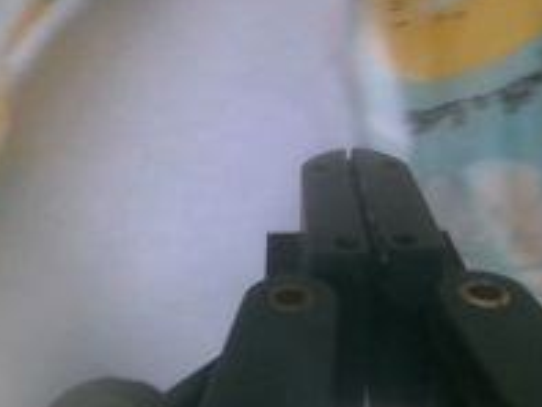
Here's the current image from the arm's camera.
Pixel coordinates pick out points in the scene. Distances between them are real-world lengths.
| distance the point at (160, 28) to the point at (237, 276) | 2.8 in |
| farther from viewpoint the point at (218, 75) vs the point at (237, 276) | the point at (218, 75) |
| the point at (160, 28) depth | 6.0 in |
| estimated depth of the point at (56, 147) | 5.6 in |
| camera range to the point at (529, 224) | 3.8 in |
